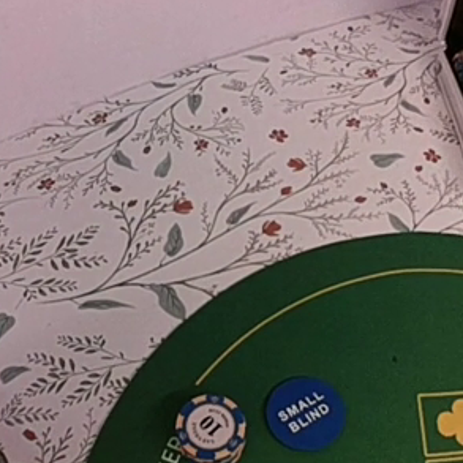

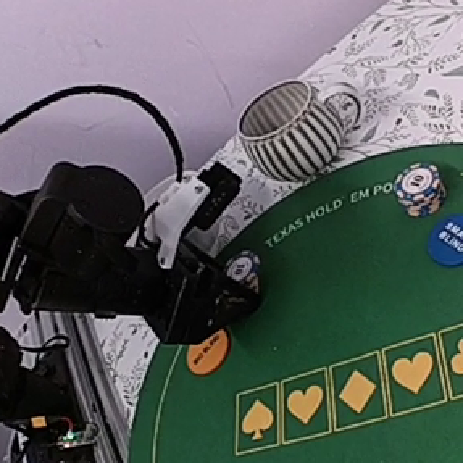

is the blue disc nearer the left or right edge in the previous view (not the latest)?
right
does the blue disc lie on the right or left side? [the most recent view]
right
